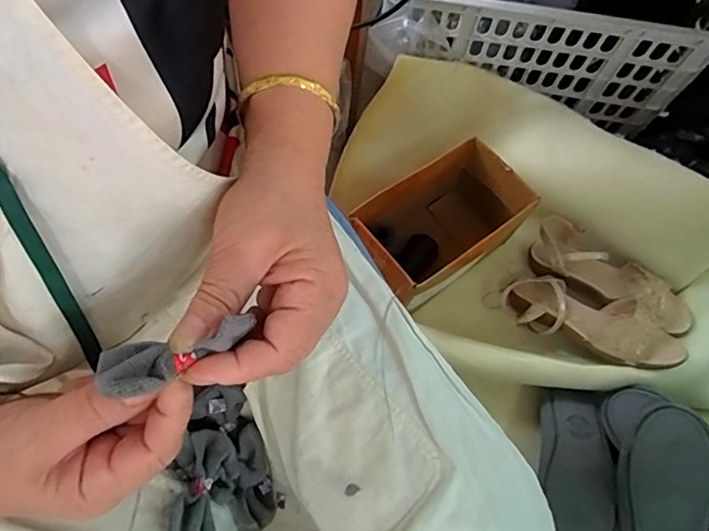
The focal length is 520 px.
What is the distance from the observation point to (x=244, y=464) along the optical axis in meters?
0.378

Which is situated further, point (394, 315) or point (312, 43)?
point (394, 315)

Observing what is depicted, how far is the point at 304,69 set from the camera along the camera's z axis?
289 millimetres

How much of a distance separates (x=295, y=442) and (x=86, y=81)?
26.0 cm

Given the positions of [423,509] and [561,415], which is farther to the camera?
[561,415]

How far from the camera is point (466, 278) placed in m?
0.862

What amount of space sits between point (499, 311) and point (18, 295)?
712 millimetres

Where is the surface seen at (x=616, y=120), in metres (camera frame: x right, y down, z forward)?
(0.440, -0.243, 0.892)

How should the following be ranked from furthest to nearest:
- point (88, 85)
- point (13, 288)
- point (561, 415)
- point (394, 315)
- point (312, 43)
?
point (561, 415)
point (394, 315)
point (312, 43)
point (13, 288)
point (88, 85)

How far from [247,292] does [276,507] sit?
228mm

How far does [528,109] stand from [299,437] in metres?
0.667

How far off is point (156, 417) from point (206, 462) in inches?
5.06

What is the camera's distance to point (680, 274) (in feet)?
2.512

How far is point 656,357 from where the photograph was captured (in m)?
0.700

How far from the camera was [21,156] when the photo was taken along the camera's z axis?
182mm

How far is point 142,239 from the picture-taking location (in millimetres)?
254

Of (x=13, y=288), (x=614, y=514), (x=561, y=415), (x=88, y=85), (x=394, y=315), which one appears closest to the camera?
(x=88, y=85)

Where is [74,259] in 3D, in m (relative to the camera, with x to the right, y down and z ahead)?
(-0.126, -0.003, 0.233)

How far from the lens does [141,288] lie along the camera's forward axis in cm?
28.2

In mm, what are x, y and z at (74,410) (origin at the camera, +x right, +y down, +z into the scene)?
(-127, 66, 235)

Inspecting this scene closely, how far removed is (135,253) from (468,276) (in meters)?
0.673

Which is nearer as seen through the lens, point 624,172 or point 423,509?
point 423,509

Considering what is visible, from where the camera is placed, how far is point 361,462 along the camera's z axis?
1.104 feet
